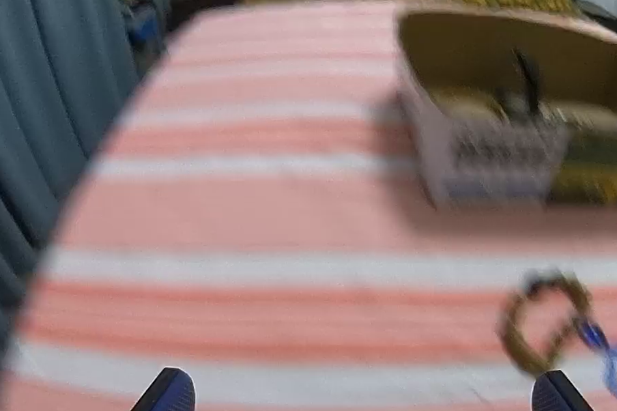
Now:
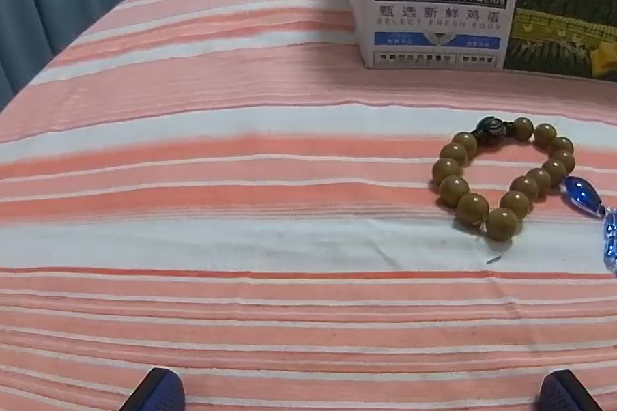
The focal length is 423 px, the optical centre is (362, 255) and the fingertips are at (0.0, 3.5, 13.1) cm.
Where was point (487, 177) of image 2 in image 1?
[534, 329]
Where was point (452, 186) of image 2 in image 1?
[516, 344]
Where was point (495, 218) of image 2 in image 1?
[538, 361]
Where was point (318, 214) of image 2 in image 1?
[432, 365]
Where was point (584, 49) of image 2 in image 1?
[600, 187]
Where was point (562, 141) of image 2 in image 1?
[583, 290]
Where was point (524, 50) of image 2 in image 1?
[555, 191]
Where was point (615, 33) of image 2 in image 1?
out of view
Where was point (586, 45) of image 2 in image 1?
[602, 183]
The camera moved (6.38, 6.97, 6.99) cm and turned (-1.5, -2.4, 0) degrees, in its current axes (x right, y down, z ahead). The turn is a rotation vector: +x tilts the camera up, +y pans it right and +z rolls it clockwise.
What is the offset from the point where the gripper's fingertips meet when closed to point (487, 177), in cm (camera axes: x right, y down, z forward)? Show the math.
Match in image 1: (534, 329)
Lens distortion: noticeable, but triangulation still works here
Corrected for the turn = (534, 329) rotated by (1.5, 2.4, 0) degrees = (554, 319)
Parallax in y = 319 − 177 = 142 px
Pixels from centre = 319 − 255 = 64 px
Depth = (focal length × move down − pixels from centre × move ahead) ÷ parallax = (423 × 6.97 − 64 × 6.99) ÷ 142 = (2948.31 − 447.36) ÷ 142 = 2500.95 ÷ 142 = 17.6 cm
Right of the camera ≈ 5.5 cm
Down from the camera ≈ -3.4 cm
Offset = (right, down, depth) − fingertips = (5.5, -3.4, 17.6) − (0.0, 3.5, 13.1) = (5.5, -6.9, 4.5) cm
Would the fingertips close on that exact spot? no
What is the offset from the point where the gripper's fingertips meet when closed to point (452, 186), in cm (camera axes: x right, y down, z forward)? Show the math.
Match in image 1: (516, 344)
Lens distortion: small
Corrected for the turn = (516, 344) rotated by (1.5, 2.4, 0) degrees = (536, 334)
Parallax in y = 334 − 186 = 148 px
Pixels from centre = 334 − 255 = 79 px
Depth = (focal length × move down − pixels from centre × move ahead) ÷ parallax = (423 × 6.97 − 79 × 6.99) ÷ 148 = (2948.31 − 552.21) ÷ 148 = 2396.1 ÷ 148 = 16.2 cm
Right of the camera ≈ 3.6 cm
Down from the camera ≈ -2.7 cm
Offset = (right, down, depth) − fingertips = (3.6, -2.7, 16.2) − (0.0, 3.5, 13.1) = (3.6, -6.2, 3.1) cm
Would the fingertips close on that exact spot? no
